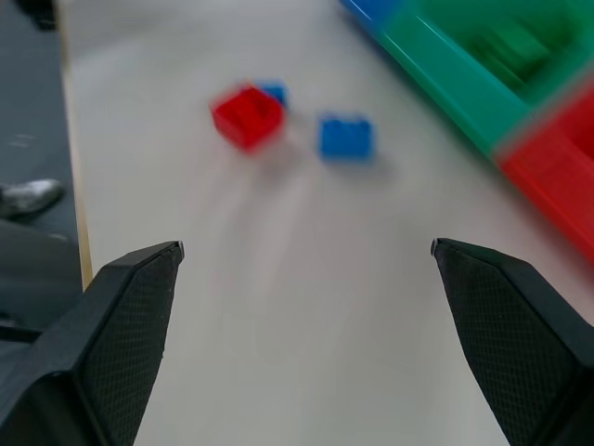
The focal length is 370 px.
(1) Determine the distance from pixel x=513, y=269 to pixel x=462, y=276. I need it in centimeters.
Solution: ~1.5 centimeters
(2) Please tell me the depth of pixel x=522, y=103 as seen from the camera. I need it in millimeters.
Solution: ~180 millimeters
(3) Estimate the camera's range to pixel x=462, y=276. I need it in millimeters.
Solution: ~88 millimeters
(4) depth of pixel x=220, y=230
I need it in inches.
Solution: ~8.1 inches
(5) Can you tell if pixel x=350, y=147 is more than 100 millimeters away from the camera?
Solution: Yes
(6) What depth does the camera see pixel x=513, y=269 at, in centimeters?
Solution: ~7.4 centimeters
